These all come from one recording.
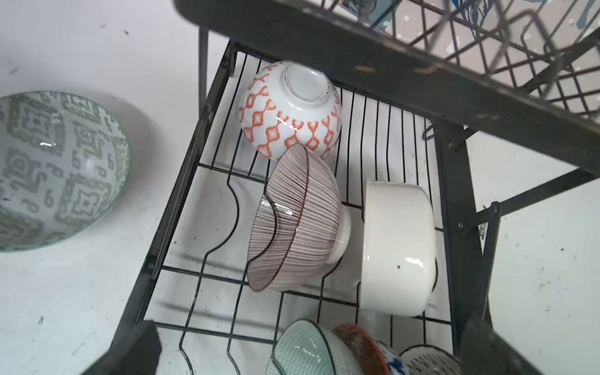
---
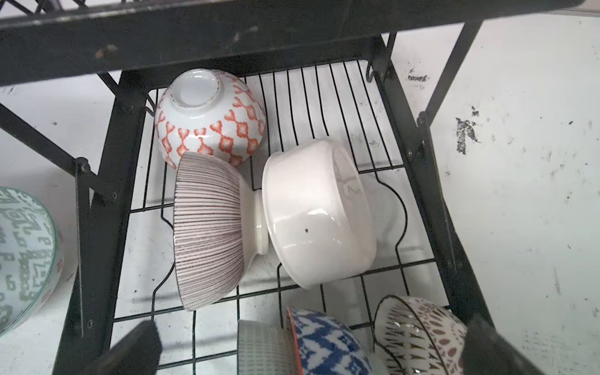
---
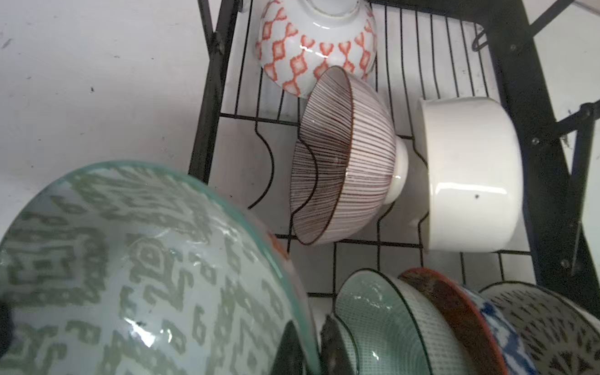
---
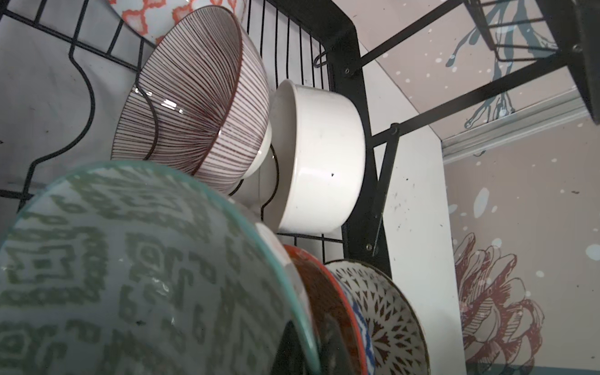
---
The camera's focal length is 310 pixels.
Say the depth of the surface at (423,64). Approx. 58.8 cm.
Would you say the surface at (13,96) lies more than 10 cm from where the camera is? Yes.
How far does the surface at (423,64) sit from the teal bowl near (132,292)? Approx. 61.6 cm.
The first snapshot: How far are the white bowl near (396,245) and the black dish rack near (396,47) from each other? Approx. 16.6 cm.
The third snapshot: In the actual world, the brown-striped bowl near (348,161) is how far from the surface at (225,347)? Approx. 9.5 cm.
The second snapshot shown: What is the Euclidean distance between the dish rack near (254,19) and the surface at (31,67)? Approx. 6.3 cm.
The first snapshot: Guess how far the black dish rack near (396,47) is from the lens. Approx. 8.2 cm.
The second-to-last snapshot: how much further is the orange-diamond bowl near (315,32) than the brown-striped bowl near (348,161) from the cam Approx. 7.1 cm.
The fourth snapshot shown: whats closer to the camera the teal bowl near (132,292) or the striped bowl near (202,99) The teal bowl.
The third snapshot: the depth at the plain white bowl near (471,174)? Approx. 17.3 cm.
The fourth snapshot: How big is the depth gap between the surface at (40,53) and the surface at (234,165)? Approx. 3.9 cm.
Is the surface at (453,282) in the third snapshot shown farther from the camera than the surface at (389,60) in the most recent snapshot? No.
